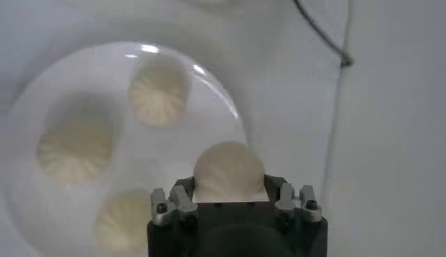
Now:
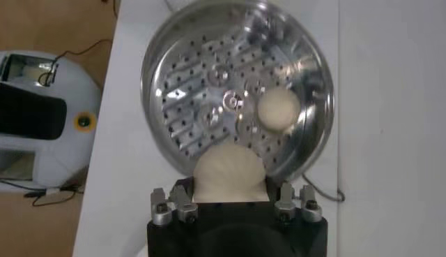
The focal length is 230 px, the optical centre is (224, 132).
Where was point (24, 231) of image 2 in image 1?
out of view
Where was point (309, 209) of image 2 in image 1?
on the gripper
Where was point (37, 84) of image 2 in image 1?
out of view
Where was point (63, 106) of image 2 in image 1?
out of view
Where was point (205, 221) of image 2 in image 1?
on the gripper
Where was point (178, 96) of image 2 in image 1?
out of view
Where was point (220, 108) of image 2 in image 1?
out of view
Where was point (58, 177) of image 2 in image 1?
out of view
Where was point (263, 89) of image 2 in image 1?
out of view
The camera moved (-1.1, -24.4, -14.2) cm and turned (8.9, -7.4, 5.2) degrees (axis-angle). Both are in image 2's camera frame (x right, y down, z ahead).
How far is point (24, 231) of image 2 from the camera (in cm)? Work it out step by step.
Same point in image 1: out of view, so can't triangulate
Depth by eye ~ 103.7 cm
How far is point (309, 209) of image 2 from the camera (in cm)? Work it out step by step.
Same point in image 1: it moves with the camera, so can't triangulate
Depth by eye ~ 15.8 cm
